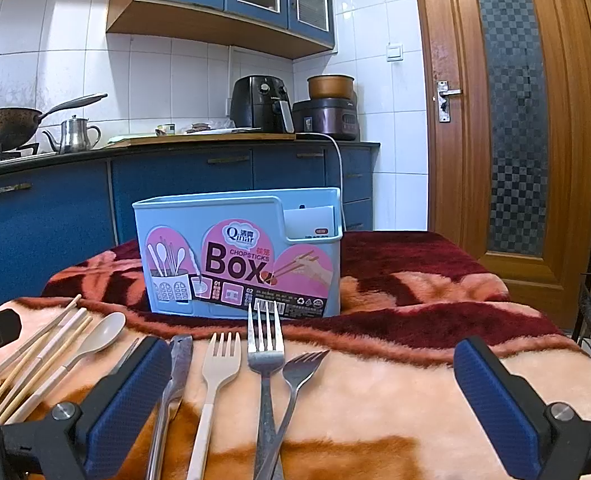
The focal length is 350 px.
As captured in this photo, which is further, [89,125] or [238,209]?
[89,125]

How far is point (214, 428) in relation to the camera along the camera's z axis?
16.3 centimetres

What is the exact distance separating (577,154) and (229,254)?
139.5 cm

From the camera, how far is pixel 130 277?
1.333 ft

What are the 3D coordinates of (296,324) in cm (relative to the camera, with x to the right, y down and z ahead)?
(0.1, 7.0, 27.9)

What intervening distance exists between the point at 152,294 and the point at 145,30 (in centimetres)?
130.0

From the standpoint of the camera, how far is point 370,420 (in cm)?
16.4

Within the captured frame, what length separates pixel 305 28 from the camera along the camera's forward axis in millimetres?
1427

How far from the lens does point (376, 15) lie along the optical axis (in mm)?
1426

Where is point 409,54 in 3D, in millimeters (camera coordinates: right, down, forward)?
(527, -875, 1380)

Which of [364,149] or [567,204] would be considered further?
[364,149]

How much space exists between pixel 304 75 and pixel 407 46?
0.633 m

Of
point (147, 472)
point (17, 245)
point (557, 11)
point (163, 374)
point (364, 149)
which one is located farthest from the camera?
point (364, 149)

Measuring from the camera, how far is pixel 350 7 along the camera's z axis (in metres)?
1.500

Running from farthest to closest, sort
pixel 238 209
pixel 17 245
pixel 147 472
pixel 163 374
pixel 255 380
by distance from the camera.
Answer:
pixel 17 245, pixel 238 209, pixel 255 380, pixel 147 472, pixel 163 374

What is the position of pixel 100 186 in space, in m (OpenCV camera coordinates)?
(-0.468, -0.128, 0.723)

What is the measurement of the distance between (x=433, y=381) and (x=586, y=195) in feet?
4.435

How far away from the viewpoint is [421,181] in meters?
1.503

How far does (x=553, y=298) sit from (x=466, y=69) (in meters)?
1.034

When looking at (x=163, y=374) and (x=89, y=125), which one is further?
(x=89, y=125)

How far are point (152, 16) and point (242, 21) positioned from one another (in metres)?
0.375

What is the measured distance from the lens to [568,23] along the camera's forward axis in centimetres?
84.2

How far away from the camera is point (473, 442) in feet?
0.437
